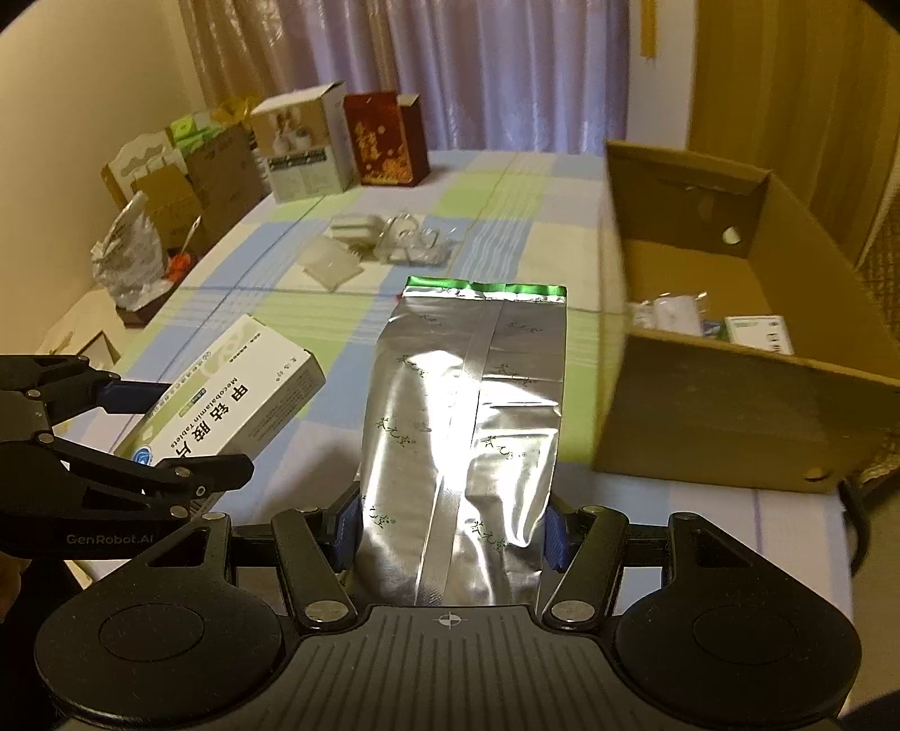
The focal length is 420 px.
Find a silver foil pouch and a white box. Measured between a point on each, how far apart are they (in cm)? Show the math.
Silver foil pouch: pixel (464, 409), depth ≈ 13.3 cm
White box: pixel (764, 331), depth ≈ 25.4 cm
Offset across the image ≈ 24.1 cm
Depth offset = 25.4 - 13.3 = 12.1 cm
Distance = sqrt(offset across the image^2 + depth offset^2) = sqrt(24.1^2 + 12.1^2) = 27.0 cm
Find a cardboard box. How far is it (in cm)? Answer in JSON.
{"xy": [698, 409], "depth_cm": 20.2}
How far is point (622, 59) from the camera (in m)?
0.997
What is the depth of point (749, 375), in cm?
17.3
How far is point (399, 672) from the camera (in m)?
0.046
